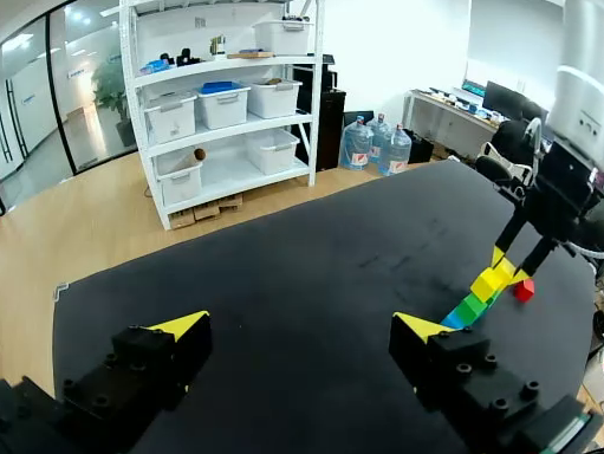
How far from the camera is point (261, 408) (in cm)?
21.3

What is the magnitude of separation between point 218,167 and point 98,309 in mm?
1556

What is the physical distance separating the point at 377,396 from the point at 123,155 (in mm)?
3221

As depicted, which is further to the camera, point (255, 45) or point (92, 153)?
point (92, 153)

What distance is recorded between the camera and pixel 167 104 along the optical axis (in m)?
1.04

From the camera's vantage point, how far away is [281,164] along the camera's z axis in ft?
5.59

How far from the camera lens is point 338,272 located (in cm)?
36.7

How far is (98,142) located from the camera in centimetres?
206.1

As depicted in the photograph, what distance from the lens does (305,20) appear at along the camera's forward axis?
107.7 centimetres

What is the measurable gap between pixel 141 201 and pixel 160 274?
1735mm

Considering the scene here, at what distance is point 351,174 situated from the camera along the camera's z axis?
207.9 cm

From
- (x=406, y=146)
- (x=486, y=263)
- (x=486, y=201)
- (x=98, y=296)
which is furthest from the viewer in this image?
(x=406, y=146)

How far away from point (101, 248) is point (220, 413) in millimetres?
1662

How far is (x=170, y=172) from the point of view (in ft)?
4.28

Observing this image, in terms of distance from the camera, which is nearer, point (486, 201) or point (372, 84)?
point (486, 201)

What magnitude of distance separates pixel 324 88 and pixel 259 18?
0.76 metres

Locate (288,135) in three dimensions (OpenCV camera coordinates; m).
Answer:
(-0.091, -0.649, 1.683)

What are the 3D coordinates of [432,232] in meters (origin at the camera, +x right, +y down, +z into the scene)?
(0.259, 0.011, 0.449)

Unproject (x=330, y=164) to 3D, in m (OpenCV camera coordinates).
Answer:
(0.245, -0.534, 2.092)

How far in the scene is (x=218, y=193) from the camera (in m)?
1.50

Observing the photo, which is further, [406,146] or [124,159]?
[124,159]

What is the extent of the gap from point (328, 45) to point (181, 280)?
2.15 metres

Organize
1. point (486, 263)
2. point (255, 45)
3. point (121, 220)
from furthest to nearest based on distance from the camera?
point (121, 220)
point (255, 45)
point (486, 263)
